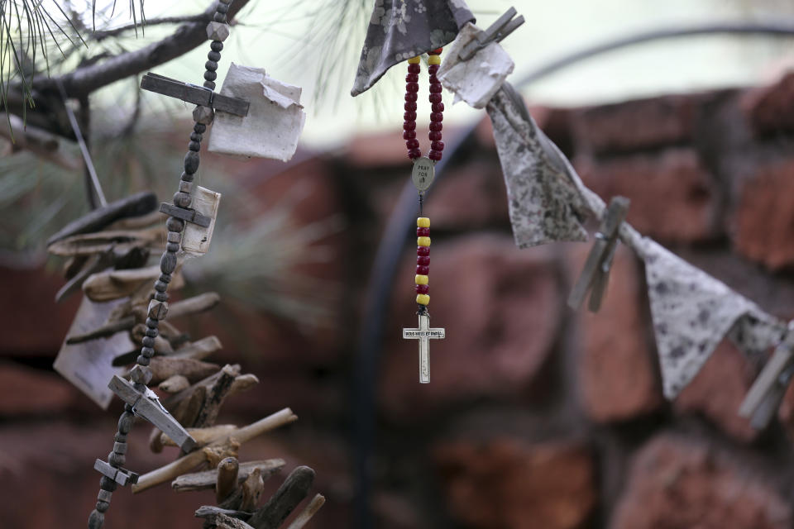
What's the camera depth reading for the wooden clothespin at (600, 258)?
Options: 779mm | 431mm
779mm
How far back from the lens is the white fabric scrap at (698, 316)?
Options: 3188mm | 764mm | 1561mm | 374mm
764mm
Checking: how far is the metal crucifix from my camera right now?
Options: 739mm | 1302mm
739mm
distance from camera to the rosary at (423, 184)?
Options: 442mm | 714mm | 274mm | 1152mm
714mm
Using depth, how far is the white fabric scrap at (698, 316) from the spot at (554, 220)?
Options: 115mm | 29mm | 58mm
115mm
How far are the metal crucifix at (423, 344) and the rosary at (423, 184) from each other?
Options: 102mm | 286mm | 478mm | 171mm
102mm
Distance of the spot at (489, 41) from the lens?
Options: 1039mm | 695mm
695mm
